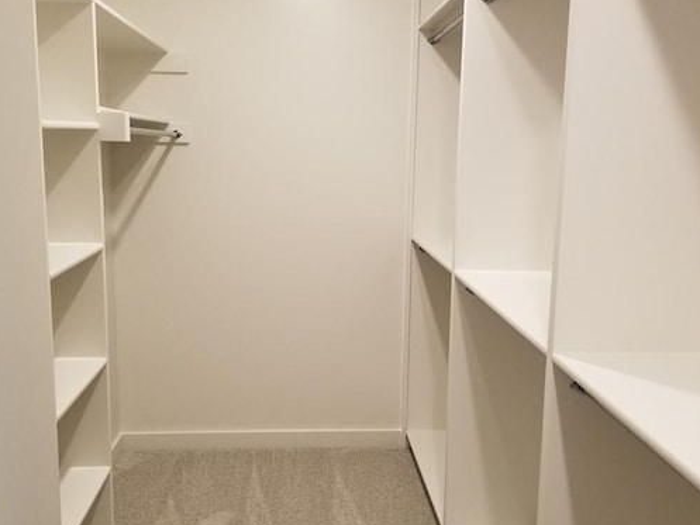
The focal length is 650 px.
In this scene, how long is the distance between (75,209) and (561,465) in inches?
58.2

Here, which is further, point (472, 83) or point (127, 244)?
point (127, 244)

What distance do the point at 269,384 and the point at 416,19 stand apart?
1855 millimetres

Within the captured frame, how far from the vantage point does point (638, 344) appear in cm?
139

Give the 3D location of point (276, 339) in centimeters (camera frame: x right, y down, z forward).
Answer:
(-36, 38, 316)

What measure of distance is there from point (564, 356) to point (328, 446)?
6.81 ft

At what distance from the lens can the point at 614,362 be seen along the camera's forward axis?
135 centimetres

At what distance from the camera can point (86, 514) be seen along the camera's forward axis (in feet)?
6.26

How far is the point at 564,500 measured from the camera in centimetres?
145

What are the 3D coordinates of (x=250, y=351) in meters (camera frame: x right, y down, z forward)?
(-0.49, 0.43, 3.16)

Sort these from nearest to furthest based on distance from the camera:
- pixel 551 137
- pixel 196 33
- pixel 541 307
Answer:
pixel 541 307 < pixel 551 137 < pixel 196 33

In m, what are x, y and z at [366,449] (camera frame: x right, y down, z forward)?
(0.08, 0.93, 3.23)

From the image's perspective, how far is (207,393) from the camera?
317cm

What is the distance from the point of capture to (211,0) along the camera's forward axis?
2872 millimetres

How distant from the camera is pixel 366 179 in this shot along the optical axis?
3.05 meters

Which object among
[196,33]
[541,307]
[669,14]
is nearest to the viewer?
[669,14]

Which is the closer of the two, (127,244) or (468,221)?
(468,221)

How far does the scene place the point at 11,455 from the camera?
1.60 m

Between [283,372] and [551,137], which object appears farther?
[283,372]

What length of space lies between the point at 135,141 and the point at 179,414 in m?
1.33

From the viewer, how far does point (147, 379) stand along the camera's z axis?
10.3 ft

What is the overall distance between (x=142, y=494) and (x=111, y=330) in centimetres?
77

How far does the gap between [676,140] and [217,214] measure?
213cm
